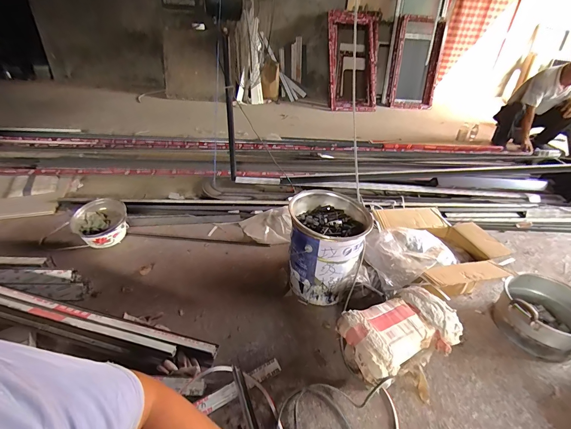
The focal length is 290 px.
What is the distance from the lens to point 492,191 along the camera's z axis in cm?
196.7

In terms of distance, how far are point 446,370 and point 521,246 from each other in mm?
1048

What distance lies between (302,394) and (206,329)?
0.40m

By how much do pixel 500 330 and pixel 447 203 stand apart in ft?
3.24

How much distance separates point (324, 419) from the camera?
82.9 centimetres

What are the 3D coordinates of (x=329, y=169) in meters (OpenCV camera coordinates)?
(0.306, -0.318, 2.028)

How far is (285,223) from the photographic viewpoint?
64.61 inches

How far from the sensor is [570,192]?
198.7cm

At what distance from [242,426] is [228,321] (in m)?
0.35

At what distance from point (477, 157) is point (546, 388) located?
198.5 cm

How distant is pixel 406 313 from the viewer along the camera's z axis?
89.6 centimetres

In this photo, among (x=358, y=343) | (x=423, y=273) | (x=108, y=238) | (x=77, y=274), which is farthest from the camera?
(x=108, y=238)

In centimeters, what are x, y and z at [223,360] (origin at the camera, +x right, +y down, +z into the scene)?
(-20.4, 48.2, 95.6)

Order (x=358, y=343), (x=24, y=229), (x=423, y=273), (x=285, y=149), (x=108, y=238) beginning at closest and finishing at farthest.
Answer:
1. (x=358, y=343)
2. (x=423, y=273)
3. (x=108, y=238)
4. (x=24, y=229)
5. (x=285, y=149)

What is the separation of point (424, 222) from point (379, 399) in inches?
31.65

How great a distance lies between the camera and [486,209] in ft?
6.13

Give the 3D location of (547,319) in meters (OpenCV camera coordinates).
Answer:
(1.047, 0.420, 1.156)

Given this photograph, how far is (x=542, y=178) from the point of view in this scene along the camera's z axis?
2139 millimetres

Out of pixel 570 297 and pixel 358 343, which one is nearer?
pixel 358 343

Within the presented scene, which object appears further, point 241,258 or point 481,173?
point 481,173

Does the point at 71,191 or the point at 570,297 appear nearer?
the point at 570,297

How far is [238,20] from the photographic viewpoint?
153.8cm

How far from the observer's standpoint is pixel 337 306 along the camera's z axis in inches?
45.75
